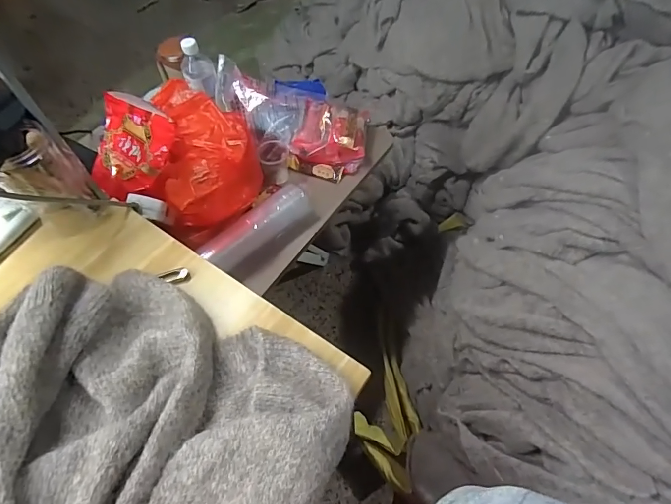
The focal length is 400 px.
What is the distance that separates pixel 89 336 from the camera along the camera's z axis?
1.484ft

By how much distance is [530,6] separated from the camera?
1.050 meters

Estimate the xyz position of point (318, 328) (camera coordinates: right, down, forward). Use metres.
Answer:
(-0.053, 0.242, 1.262)

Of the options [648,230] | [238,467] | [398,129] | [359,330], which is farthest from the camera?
[398,129]

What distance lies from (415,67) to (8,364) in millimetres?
1258

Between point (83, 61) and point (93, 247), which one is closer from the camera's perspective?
point (93, 247)

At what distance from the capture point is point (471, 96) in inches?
45.40

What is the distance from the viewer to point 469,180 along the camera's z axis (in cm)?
128.2

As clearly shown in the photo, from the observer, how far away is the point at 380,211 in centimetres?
133.0

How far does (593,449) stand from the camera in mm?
686

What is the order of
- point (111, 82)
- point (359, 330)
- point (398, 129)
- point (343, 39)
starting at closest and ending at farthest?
point (359, 330) → point (398, 129) → point (343, 39) → point (111, 82)

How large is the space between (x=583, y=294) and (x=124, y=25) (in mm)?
2524

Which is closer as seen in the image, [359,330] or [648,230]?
[648,230]

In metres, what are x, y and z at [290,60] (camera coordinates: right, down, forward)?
(-0.197, -0.841, 1.747)

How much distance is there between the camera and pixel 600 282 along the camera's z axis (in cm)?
69.9

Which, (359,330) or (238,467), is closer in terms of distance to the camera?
(238,467)

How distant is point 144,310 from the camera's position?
51.1cm

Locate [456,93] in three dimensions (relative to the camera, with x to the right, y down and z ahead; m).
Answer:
(0.366, -0.478, 1.198)

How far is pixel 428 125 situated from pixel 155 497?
49.86 inches

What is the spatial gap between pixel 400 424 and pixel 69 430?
765 mm

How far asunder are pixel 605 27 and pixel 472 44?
12.86 inches

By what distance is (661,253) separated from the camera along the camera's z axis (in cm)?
67.1

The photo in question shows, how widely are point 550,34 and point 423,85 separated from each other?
0.362 meters
